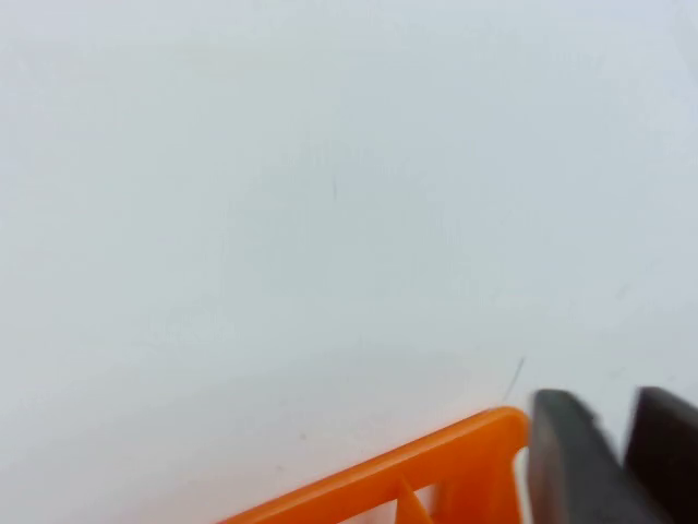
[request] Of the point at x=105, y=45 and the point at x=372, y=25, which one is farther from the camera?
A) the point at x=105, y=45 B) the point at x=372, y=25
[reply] B
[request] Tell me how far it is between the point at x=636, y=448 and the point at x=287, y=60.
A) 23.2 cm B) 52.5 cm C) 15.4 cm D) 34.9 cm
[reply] C
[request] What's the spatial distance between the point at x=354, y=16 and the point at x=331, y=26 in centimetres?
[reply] 1.0 cm.
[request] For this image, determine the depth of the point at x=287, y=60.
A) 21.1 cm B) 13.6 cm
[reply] A
